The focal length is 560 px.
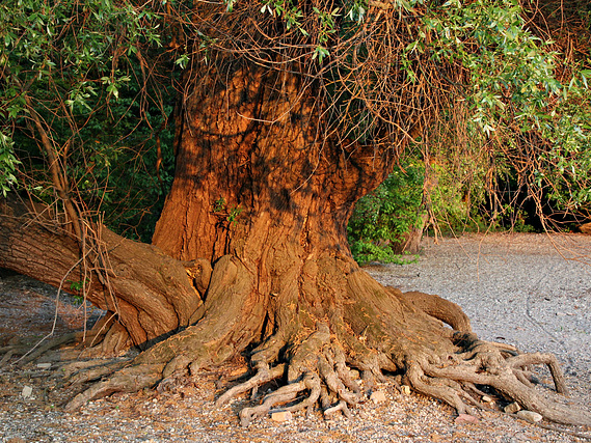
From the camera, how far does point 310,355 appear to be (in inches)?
190

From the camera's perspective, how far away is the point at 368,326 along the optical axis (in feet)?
17.4

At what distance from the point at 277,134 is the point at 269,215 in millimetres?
778

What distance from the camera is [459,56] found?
12.7ft

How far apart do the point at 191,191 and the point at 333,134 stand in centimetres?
151

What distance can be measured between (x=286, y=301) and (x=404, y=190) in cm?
663

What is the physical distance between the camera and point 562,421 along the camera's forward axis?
14.3 feet

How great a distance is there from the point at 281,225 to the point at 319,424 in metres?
1.95

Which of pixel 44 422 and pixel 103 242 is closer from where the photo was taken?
pixel 44 422

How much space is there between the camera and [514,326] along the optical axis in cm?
785

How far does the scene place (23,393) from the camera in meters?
4.62

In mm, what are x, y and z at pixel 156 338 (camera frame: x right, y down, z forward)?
(-1347, 1137, 5453)

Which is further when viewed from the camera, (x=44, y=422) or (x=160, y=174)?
(x=160, y=174)

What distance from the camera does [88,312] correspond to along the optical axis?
26.8 ft

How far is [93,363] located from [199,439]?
5.73 ft

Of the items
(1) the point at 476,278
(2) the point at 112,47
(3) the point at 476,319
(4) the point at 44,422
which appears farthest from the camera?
(1) the point at 476,278

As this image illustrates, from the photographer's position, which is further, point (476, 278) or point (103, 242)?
point (476, 278)

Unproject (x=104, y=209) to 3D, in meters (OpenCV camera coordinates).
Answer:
(-2.49, -0.16, 7.34)

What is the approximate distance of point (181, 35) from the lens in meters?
5.38

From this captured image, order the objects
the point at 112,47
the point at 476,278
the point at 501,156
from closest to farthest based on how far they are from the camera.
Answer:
1. the point at 112,47
2. the point at 501,156
3. the point at 476,278

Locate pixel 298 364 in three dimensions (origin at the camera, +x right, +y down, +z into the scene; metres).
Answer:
(0.03, 1.21, 4.74)

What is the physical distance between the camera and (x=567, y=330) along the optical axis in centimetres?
755

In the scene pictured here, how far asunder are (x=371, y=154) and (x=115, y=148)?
114 inches
